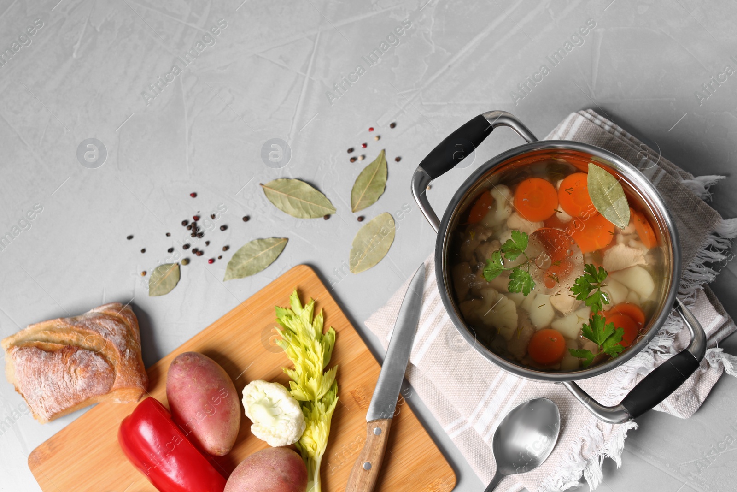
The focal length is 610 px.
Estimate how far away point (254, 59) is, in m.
0.70
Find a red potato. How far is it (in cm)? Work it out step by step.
Position in the image: (203, 402)
Opposite edges: (183, 353), (226, 453)
Size in pixels = sqrt((226 - 183)**2 + (453 - 353)**2) = 109 px
Physical size ~ 10.8 cm
Distance from the camera = focal length * physical size / size in pixels = 610 * 10.8 / 109 = 60.4 cm
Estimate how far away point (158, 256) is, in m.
0.69
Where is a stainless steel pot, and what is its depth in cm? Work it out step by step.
Position in the image: (635, 188)
Opposite edges: (454, 133), (677, 387)
Size in pixels = sqrt((677 - 454)**2 + (387 - 133)**2) = 338 px
Physical size ~ 27.0 cm
Distance from the camera = focal length * physical size / size in pixels = 610 * 27.0 / 338 = 48.7 cm
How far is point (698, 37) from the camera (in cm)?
63.9
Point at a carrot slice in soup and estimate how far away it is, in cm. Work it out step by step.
Position in the image: (591, 232)
Opposite edges: (566, 232), (613, 232)
Size in pixels = 613 - 566 = 47 px
Physical size ~ 3.7 cm
Distance from the camera = focal length * physical size / size in pixels = 610 * 3.7 / 47 = 48.0 cm
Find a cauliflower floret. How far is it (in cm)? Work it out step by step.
Position in the image: (272, 413)
Opposite edges: (250, 382), (295, 442)
Size in pixels = sqrt((295 - 250)**2 + (442 - 382)**2) = 75 px
Physical size ~ 7.4 cm
Distance from the camera = focal length * physical size / size in pixels = 610 * 7.4 / 75 = 60.2 cm
